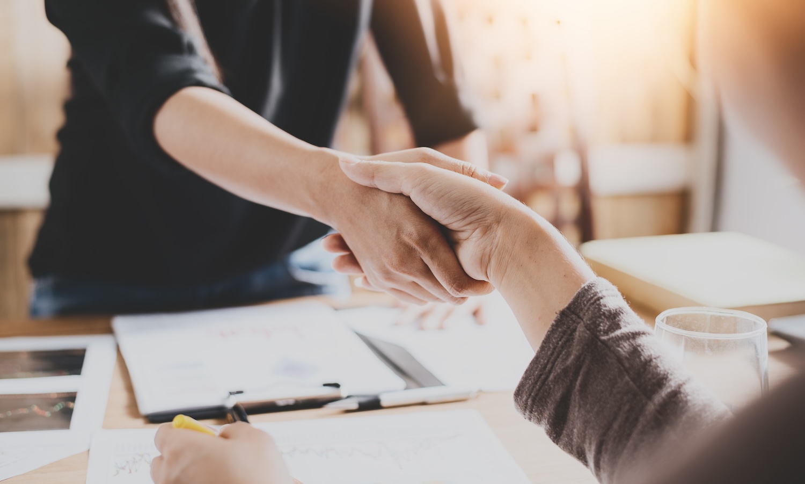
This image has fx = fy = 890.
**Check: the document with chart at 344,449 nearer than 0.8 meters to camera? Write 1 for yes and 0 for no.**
1

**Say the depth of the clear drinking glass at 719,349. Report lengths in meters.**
0.572 meters

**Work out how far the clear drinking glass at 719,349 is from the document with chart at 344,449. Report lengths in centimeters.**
26.0 centimeters

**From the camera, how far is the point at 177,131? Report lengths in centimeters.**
78.0 centimeters

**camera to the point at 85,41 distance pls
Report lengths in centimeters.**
81.7 centimeters

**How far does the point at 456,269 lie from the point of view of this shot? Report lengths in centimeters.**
69.3 centimeters

